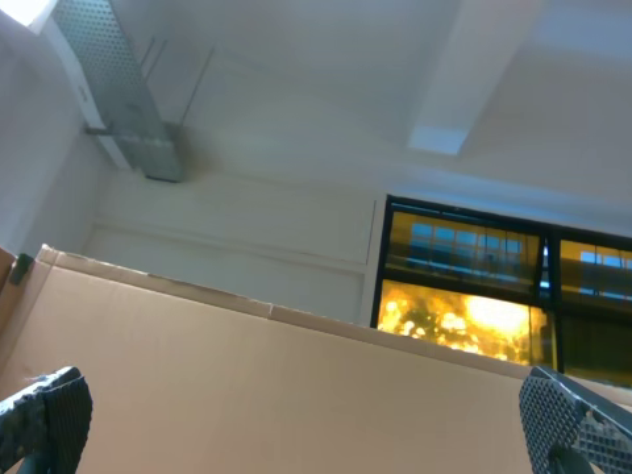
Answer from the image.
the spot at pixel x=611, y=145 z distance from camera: 2.351 metres
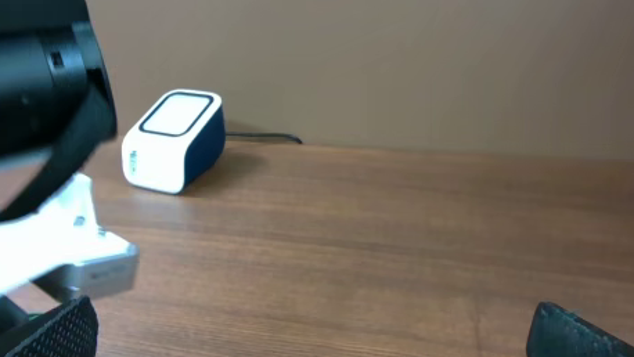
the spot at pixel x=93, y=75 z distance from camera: 0.154 metres
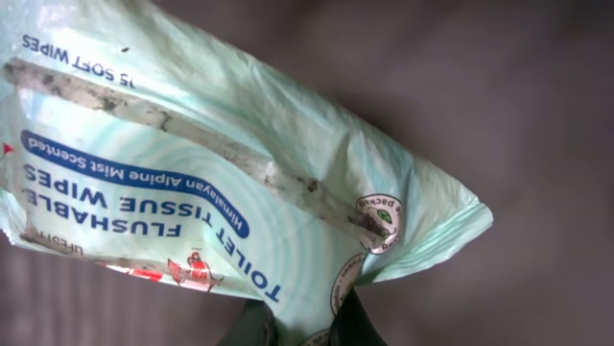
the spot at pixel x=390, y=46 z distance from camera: 0.117 metres
